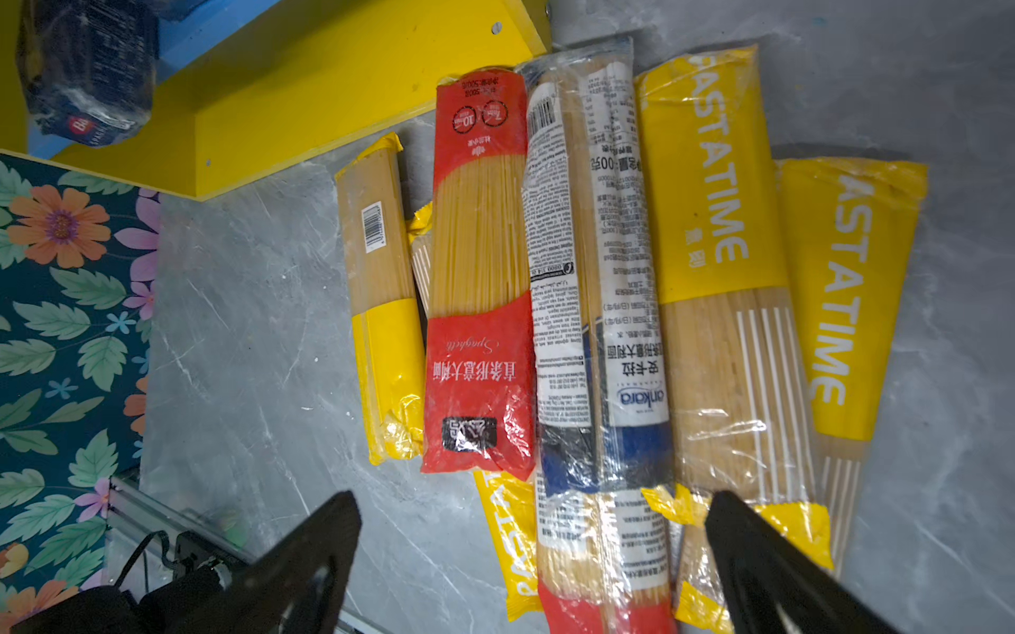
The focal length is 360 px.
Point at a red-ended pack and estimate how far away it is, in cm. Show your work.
Pixel: (481, 362)
Edges: (478, 467), (492, 69)
Apparent span = √((492 - 478)² + (467 - 69)²) = 398 px
Physical span ≈ 27.8 cm
Depth = focal length × physical span / apparent span = 360 × 27.8 / 398 = 25.1 cm
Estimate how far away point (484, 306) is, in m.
0.246
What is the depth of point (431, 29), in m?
0.323
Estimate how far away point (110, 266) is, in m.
0.546
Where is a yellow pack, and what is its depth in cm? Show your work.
Pixel: (847, 201)
Edges: (851, 158), (851, 439)
Apparent span = 439 - 158 = 281 px
Physical span ≈ 13.9 cm
Depth = focal length × physical span / apparent span = 360 × 13.9 / 281 = 17.8 cm
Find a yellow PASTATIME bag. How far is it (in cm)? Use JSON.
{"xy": [505, 494], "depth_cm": 25.9}
